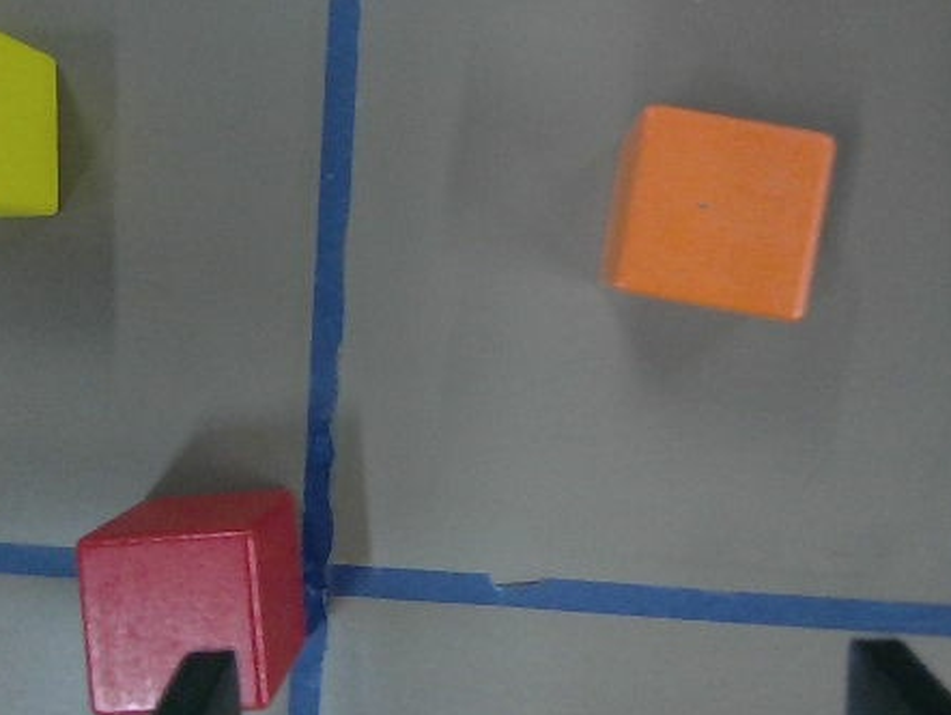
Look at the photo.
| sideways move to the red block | left by 8.5 cm |
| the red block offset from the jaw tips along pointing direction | 10.2 cm |
